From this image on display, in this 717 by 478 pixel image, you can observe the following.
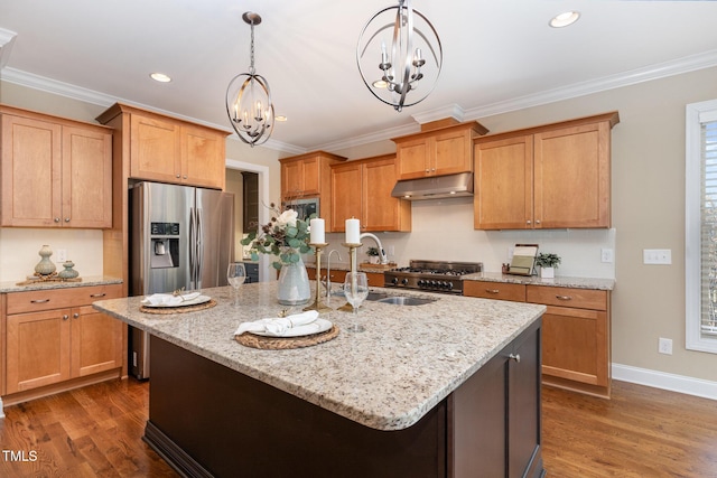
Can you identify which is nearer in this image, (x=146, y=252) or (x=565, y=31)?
(x=565, y=31)

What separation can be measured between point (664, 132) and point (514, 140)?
44.2 inches

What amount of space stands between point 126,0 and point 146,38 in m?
0.43

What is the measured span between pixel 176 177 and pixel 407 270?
8.39 ft

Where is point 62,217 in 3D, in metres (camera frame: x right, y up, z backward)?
(-2.49, 0.18, -3.11)

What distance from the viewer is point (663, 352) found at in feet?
9.82

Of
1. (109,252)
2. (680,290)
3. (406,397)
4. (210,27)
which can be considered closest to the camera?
(406,397)

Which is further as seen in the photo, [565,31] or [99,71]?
[99,71]

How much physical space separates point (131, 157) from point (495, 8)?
3.10 metres

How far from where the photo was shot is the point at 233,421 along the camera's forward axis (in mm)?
1544

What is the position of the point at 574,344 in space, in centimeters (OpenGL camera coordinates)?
(169, -82, -289)

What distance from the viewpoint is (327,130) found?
469 centimetres

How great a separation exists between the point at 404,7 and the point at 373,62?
1.56 m

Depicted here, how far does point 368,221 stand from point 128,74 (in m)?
2.75

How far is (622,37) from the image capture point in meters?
2.54

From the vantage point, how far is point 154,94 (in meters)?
3.52

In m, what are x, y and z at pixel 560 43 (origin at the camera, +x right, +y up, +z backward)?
(1.43, 1.39, -2.62)

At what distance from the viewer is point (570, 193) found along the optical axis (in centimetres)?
312

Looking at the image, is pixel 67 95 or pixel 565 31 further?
pixel 67 95

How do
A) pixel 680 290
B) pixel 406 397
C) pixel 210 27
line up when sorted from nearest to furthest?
pixel 406 397 < pixel 210 27 < pixel 680 290

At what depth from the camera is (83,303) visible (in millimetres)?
3020

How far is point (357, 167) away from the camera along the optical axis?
15.2 ft

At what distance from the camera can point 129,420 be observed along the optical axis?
8.25 ft
